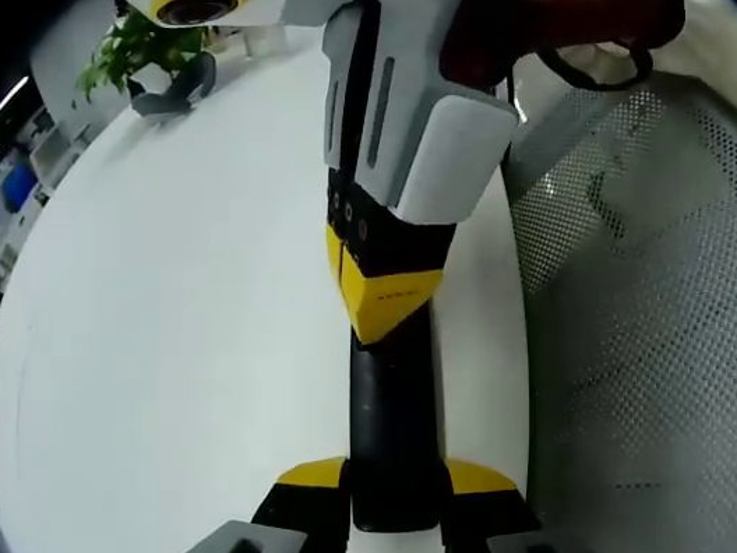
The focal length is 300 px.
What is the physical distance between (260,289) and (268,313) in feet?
0.060

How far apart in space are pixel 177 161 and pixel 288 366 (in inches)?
11.71

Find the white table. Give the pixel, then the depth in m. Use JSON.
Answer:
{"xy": [175, 317], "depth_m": 0.170}

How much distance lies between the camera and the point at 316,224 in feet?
0.637

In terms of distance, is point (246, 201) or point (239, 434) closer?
point (239, 434)

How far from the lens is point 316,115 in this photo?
27.9 cm

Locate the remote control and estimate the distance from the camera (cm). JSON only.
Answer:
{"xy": [391, 444], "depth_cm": 11.3}

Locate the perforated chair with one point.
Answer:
(677, 345)

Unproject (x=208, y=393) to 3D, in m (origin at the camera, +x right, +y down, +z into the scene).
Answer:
(-0.094, 0.063, 0.142)

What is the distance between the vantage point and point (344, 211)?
0.311 feet

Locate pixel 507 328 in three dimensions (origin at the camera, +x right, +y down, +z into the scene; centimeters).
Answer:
(7.4, 2.7, 14.5)

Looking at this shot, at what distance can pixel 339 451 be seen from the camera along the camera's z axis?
12.2 cm

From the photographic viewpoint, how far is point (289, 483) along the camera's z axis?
0.238 ft

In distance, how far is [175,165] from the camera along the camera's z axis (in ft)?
0.907

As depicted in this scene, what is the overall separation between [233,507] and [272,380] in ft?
0.252

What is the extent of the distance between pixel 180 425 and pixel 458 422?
6.21 inches

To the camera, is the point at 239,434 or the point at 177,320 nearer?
the point at 239,434

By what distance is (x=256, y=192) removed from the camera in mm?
221

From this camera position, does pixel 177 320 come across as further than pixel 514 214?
No

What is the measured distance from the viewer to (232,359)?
15.1cm
